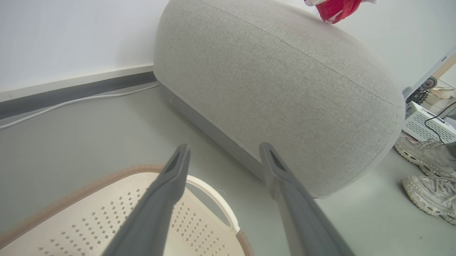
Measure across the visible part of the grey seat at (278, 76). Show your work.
Physical size ≈ 35.9 cm
Opposite edges: (221, 146), (323, 22)
Size in the image = √((323 − 221)² + (146 − 22)²) = 161 px
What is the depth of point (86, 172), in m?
0.361
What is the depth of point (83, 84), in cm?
48.6
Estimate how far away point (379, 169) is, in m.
0.764
